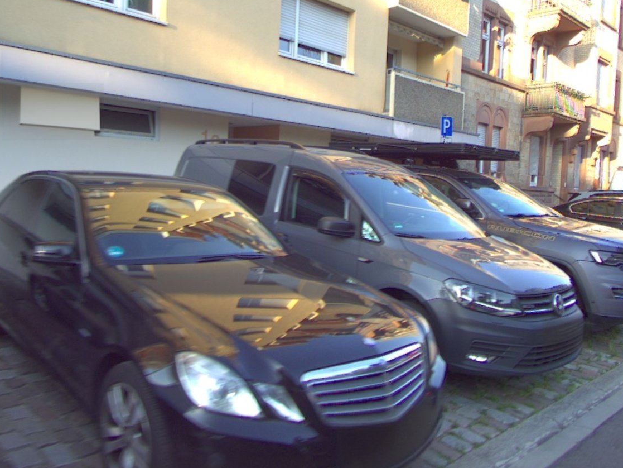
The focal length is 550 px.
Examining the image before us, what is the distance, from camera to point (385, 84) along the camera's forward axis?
13.8m

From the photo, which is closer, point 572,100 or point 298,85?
point 298,85

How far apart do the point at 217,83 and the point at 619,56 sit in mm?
22064

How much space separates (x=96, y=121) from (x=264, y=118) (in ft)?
11.2

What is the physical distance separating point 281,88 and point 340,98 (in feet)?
6.13

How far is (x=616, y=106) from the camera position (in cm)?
2489

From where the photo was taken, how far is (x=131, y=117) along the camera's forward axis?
904 centimetres

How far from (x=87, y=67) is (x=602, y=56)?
22.5m

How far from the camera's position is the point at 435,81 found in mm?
14874

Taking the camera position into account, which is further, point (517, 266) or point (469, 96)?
point (469, 96)

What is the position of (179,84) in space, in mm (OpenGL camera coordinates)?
(-2118, 2307, -8613)

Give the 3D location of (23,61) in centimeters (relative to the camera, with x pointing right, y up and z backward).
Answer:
(-379, 218, -678)

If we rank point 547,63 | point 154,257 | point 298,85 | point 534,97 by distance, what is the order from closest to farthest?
point 154,257 < point 298,85 < point 534,97 < point 547,63

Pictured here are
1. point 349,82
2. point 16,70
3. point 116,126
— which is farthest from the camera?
point 349,82

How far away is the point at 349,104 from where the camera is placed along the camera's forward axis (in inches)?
508

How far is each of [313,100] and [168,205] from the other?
7461 millimetres

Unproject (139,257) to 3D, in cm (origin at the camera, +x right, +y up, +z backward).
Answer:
(-104, -14, -324)

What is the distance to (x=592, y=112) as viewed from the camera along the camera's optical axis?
76.3 feet

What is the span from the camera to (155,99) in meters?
8.28

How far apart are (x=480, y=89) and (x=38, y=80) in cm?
1409

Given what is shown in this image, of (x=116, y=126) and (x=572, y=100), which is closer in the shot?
(x=116, y=126)

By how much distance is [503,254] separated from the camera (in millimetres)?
4631

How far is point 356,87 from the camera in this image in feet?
42.7
